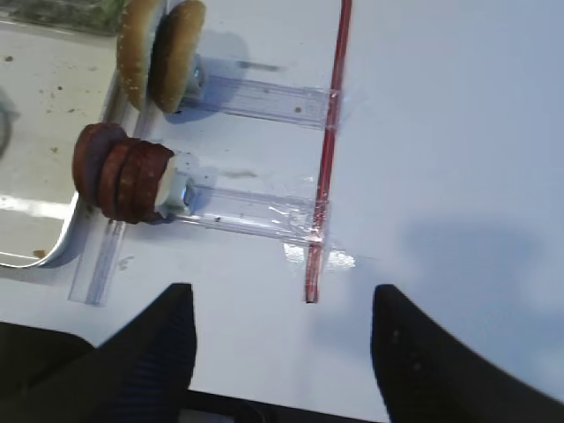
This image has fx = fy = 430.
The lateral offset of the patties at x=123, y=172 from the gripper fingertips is one hundred fourteen millimetres to the left.
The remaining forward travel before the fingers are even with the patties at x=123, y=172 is one hundred ninety-eight millimetres.
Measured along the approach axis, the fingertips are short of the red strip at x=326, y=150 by two hundred seventy-five millimetres.
